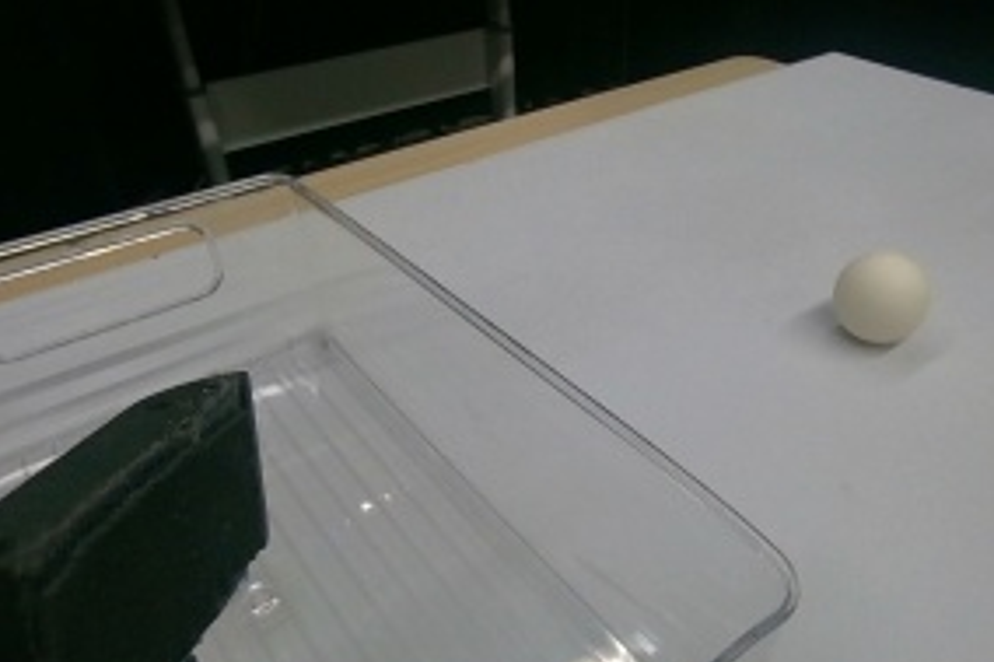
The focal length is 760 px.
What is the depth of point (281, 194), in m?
0.298
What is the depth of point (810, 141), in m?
0.536
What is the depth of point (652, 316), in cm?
36.5
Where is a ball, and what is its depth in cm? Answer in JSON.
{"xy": [880, 299], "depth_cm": 32.0}
